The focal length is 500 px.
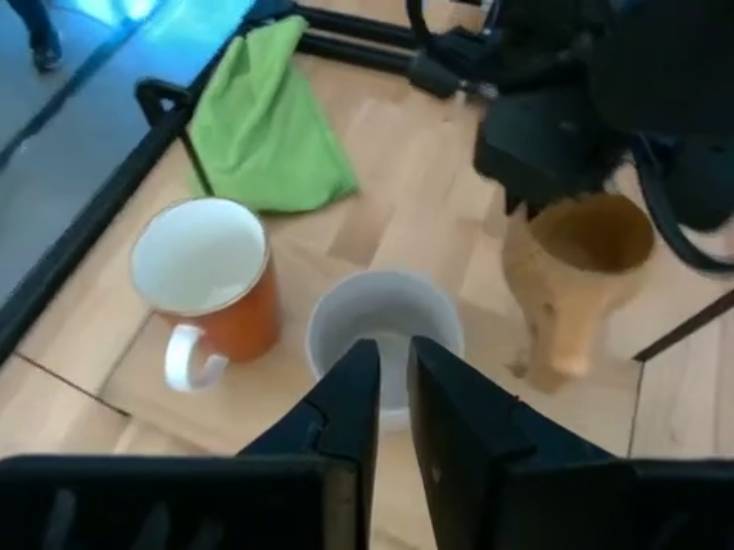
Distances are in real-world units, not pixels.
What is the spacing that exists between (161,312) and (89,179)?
1697 mm

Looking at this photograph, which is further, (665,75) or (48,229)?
(48,229)

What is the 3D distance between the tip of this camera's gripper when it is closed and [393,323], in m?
0.292

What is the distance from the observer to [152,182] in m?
0.564

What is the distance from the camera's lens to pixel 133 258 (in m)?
0.315

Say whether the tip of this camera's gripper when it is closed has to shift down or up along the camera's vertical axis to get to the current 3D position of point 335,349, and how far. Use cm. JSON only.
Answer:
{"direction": "down", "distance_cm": 3.7}

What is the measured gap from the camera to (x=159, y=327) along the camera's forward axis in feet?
1.391

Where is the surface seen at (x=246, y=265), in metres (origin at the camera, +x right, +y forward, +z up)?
(-0.080, 0.326, 0.007)

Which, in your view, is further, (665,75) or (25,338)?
(25,338)

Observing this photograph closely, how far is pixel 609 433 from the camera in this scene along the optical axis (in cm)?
38.8

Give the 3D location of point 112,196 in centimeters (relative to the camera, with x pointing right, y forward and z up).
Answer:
(-28.4, 53.7, 8.8)

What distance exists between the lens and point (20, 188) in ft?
5.556

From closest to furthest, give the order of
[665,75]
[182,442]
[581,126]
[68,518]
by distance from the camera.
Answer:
[68,518] < [665,75] < [581,126] < [182,442]

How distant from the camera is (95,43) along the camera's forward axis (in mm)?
2103

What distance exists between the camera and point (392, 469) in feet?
1.211

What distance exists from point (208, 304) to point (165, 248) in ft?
0.186

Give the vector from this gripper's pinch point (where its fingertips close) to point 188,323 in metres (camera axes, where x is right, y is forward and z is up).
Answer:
(-0.119, 0.200, -0.011)

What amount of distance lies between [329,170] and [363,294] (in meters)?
0.241

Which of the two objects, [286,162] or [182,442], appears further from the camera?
[286,162]

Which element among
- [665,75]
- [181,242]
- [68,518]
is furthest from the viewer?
[181,242]

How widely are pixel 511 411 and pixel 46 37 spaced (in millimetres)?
2536

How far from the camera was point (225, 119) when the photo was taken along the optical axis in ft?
1.919

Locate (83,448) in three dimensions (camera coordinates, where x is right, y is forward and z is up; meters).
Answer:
(-0.246, 0.413, -0.150)

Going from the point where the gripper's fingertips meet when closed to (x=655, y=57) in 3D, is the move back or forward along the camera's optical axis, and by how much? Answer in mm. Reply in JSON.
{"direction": "forward", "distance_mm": 58}

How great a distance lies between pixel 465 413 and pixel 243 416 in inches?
13.63

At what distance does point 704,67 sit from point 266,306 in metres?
0.275

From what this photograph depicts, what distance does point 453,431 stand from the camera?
0.237ft
